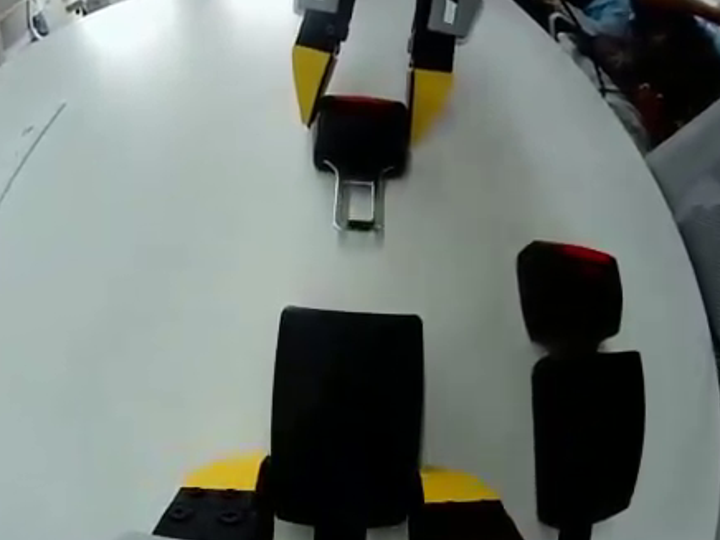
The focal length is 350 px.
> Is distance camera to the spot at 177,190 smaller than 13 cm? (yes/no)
no
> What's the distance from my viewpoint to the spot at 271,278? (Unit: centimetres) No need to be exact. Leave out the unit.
15
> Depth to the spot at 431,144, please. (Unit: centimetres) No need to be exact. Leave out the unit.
20
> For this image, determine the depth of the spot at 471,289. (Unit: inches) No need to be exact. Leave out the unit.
6
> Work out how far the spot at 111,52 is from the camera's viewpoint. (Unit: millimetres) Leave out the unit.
270
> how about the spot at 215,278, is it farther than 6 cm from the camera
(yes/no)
yes
